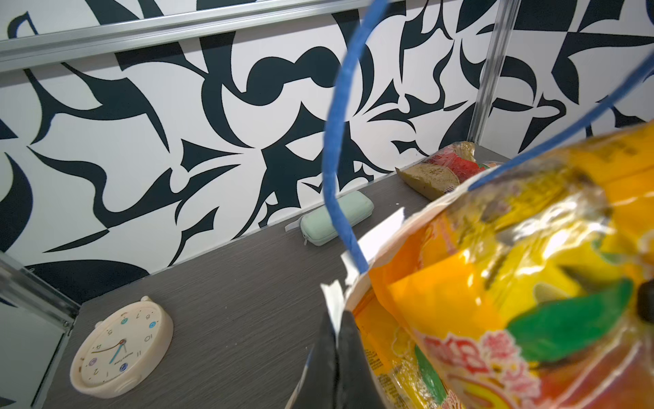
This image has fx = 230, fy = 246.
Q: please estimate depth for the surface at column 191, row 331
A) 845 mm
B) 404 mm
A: B
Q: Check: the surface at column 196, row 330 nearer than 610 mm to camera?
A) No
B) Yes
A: B
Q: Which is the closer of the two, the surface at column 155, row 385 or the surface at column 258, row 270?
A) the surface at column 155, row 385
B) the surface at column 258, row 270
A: A
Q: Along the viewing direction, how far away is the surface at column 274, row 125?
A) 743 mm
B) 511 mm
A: B
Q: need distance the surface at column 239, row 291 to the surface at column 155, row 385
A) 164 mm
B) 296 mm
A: A
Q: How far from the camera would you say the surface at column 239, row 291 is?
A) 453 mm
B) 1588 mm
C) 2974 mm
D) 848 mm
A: A
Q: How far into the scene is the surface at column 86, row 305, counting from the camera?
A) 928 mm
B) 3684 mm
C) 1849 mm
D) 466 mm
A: D
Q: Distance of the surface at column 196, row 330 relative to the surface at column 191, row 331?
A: 7 mm
